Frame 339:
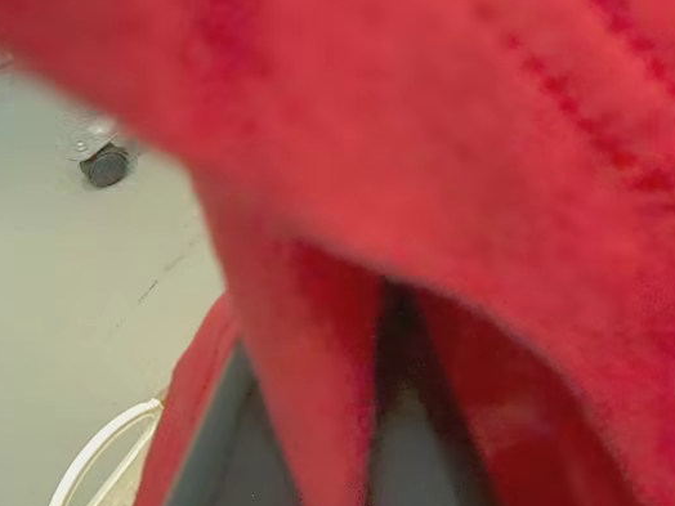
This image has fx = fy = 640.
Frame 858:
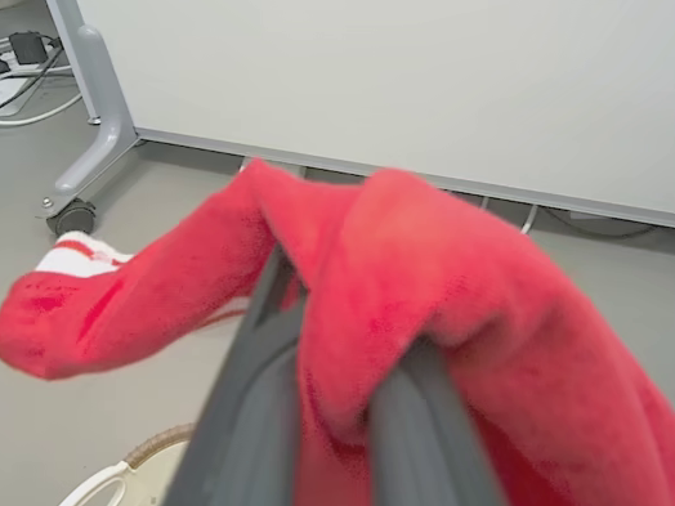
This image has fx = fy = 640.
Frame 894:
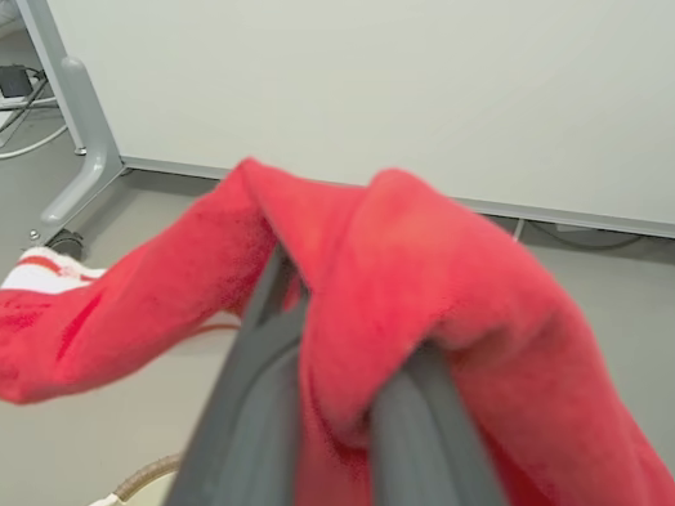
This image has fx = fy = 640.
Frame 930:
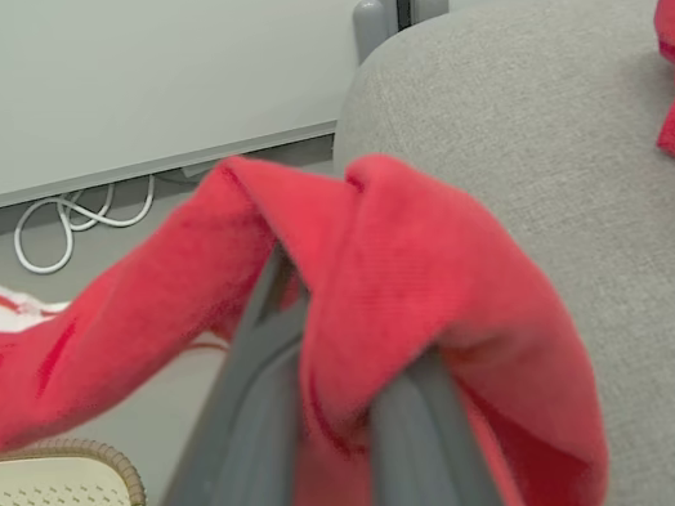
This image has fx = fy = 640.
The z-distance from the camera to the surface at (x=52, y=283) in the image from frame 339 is 77.9 cm.
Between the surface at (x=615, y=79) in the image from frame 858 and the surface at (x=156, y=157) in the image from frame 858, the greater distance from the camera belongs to the surface at (x=156, y=157) in the image from frame 858.
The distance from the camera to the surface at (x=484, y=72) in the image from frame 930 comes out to 38.2 cm.
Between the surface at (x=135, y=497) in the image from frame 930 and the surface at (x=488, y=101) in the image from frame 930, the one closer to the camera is the surface at (x=488, y=101) in the image from frame 930.
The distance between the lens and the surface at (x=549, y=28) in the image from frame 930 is 40.1 cm.
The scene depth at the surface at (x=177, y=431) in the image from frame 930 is 64.2 cm.
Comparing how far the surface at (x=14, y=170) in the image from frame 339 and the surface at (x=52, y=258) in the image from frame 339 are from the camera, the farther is the surface at (x=14, y=170) in the image from frame 339.
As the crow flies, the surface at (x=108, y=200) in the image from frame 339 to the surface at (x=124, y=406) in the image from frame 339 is 33.1 cm.
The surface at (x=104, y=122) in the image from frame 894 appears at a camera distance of 91.9 cm.
